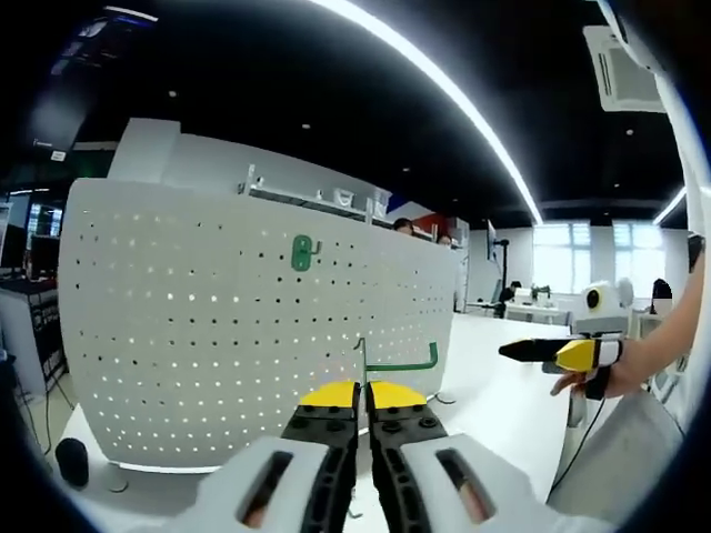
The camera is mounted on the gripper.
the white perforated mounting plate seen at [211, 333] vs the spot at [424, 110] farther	spot at [424, 110]
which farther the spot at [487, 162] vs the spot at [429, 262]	spot at [487, 162]
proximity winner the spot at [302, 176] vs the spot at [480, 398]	spot at [480, 398]
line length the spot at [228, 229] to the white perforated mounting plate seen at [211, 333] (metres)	0.12
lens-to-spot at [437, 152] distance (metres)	2.78
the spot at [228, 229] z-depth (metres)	0.22
